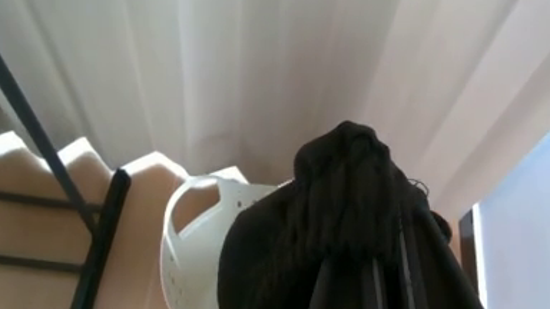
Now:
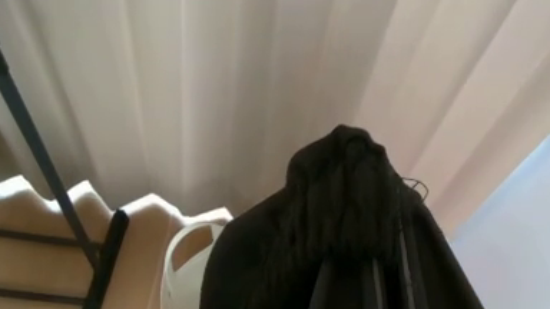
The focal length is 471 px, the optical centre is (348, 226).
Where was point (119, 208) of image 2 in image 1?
[120, 167]
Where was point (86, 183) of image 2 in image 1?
[84, 141]
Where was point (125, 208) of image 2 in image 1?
[126, 167]
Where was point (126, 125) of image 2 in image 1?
[121, 68]
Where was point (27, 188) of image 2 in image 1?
[21, 146]
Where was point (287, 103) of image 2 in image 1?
[302, 34]
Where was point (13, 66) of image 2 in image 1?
out of view
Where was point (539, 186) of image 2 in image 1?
out of view
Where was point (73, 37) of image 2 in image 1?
out of view
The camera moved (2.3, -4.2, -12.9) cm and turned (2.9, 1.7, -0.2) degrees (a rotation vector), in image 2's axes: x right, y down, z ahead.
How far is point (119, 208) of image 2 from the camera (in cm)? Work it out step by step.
Match in image 1: (120, 167)
Lens distortion: small
Corrected for the turn = (120, 167) rotated by (-2.9, -1.7, 0.2) degrees = (104, 190)
Shift in y = 190 − 208 = -18 px
Pixels from centre = 190 − 226 = -36 px
Depth = (focal length × move down − pixels from centre × move ahead) ÷ shift = (471 × (-4.2) − (-36) × (-12.9)) ÷ (-18) = (-1978.2 − 464.4) ÷ (-18) = -2442.6 ÷ (-18) = 135.7 cm
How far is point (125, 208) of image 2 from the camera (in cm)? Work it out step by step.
Match in image 1: (126, 167)
Lens distortion: small
Corrected for the turn = (126, 167) rotated by (-2.9, -1.7, 0.2) degrees = (110, 190)
Shift in y = 190 − 208 = -18 px
Pixels from centre = 190 − 226 = -36 px
Depth = (focal length × move down − pixels from centre × move ahead) ÷ shift = (471 × (-4.2) − (-36) × (-12.9)) ÷ (-18) = (-1978.2 − 464.4) ÷ (-18) = -2442.6 ÷ (-18) = 135.7 cm
